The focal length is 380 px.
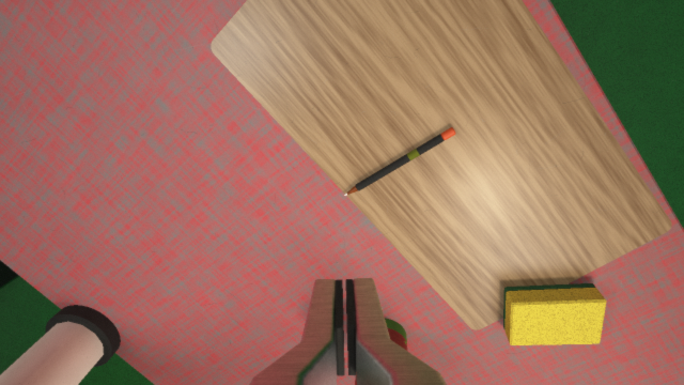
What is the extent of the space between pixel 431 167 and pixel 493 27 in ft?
0.419

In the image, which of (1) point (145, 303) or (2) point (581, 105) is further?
(1) point (145, 303)

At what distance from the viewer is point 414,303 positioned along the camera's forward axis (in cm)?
42.8

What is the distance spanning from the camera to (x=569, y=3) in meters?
0.997

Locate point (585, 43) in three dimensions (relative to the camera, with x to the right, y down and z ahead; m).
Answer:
(0.658, -0.403, 1.030)

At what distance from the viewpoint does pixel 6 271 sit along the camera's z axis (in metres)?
1.539

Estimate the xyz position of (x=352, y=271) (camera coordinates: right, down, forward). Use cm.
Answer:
(1.1, 8.7, 42.0)

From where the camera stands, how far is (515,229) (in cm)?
37.7

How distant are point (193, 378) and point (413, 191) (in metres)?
0.402

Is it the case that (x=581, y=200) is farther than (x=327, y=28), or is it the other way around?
(x=581, y=200)

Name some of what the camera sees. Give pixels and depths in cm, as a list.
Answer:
- pen (403, 160): 35.4 cm
- sponge (554, 314): 37.9 cm

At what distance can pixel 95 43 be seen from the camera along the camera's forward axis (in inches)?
13.82

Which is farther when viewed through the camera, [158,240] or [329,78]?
[158,240]

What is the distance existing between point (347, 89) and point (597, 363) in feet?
1.359

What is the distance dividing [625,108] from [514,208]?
99.4 centimetres

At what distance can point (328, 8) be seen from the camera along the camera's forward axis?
0.316 meters

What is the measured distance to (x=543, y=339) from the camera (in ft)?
1.289

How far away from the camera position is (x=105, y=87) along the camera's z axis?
36.7 cm
